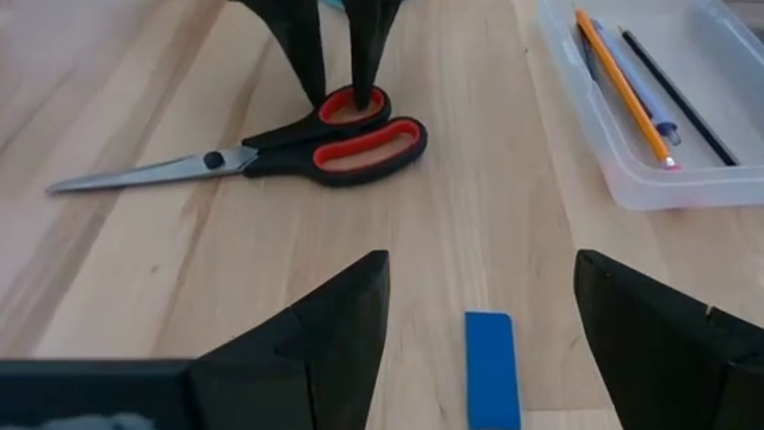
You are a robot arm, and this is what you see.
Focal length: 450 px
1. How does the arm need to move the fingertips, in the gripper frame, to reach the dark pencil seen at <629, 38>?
right by 5.6 in; up by 1.7 in; forward by 11.1 in
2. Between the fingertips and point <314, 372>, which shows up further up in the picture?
the fingertips
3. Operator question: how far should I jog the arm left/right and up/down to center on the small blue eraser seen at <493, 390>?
right by 0.5 in; down by 3.2 in
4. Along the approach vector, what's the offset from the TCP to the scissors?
5.8 in
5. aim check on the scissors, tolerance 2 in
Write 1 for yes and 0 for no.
0
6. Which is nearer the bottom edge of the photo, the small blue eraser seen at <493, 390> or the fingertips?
the small blue eraser seen at <493, 390>
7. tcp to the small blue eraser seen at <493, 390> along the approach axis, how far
1.8 in
